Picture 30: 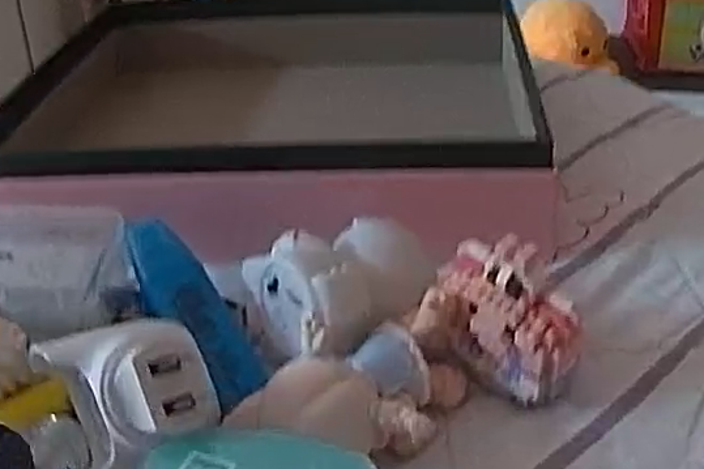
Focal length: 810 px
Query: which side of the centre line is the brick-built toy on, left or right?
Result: right
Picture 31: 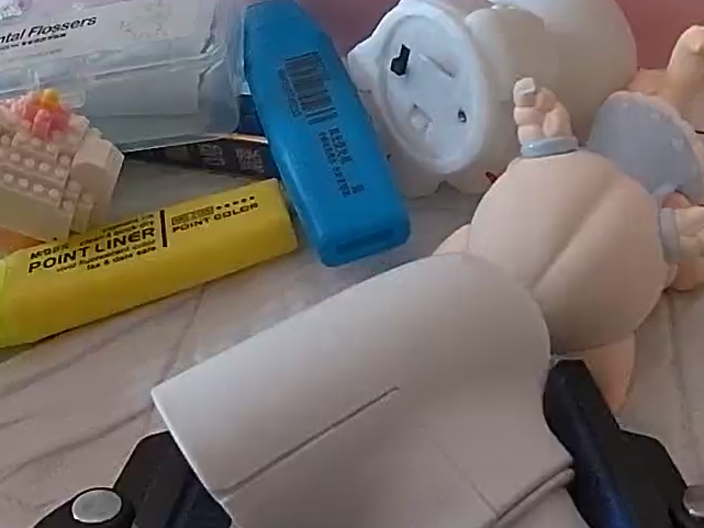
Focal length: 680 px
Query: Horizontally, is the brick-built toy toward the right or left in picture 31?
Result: left
